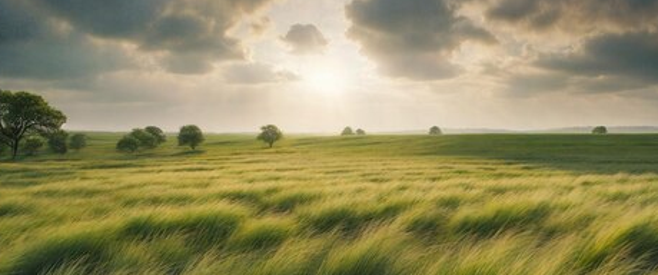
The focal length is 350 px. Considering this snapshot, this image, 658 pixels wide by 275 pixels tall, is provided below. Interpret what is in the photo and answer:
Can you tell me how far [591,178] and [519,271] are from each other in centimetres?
1213

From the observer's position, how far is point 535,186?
9.00m

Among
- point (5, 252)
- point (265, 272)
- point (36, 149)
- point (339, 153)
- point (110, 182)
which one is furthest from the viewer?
point (36, 149)

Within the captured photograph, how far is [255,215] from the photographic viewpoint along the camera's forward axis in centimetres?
507

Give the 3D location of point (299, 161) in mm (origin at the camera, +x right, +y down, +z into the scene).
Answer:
(-2816, 2249, 32332)

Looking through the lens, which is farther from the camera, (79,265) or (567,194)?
(567,194)

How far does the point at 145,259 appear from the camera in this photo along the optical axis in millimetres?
2549

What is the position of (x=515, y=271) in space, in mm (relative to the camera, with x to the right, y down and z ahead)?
(1061, 770, 2038)

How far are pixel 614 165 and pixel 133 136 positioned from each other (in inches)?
2826

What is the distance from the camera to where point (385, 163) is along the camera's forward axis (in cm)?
2650

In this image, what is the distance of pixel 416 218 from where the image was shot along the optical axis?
4.49 m

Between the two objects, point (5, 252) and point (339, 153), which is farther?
point (339, 153)

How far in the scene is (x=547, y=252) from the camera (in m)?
2.87

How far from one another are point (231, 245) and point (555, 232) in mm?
3719

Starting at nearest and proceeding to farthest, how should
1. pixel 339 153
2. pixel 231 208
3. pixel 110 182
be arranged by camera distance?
pixel 231 208 → pixel 110 182 → pixel 339 153

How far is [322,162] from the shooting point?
2957 cm

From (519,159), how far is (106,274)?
35.8 meters

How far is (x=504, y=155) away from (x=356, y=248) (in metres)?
41.6

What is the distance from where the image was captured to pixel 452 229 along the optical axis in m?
4.18

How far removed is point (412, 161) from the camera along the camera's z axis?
30.7 m

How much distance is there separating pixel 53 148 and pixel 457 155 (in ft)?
235

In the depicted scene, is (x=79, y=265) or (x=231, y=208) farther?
(x=231, y=208)

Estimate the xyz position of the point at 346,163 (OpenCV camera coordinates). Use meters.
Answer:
(1.26, 2.05, 26.54)
